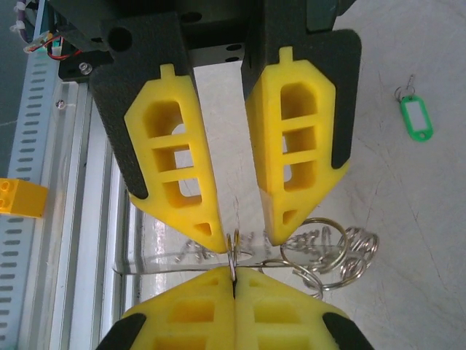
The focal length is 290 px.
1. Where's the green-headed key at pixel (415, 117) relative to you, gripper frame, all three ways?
right: 7.1 inches, up: 0.0 inches, forward: 8.2 inches
